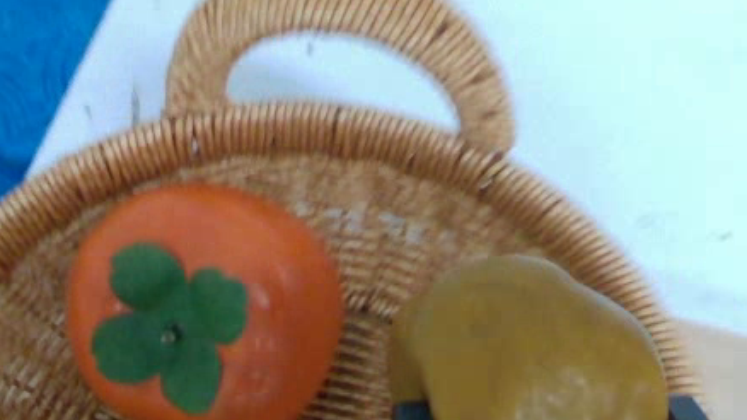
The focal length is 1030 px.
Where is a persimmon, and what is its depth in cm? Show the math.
Location: (205, 308)
Edge pixels: (72, 269), (333, 356)
Size in pixels = sqrt((333 - 72)^2 + (356 - 269)^2) = 275 px
True size: about 8.6 cm
Depth = focal length * true size / size in pixels = 1030 * 8.6 / 275 = 32.2 cm
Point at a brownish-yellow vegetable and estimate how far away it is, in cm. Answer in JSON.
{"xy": [539, 376], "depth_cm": 17.3}
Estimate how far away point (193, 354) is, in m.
0.314
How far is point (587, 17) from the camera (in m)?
0.428
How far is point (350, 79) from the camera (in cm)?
42.5
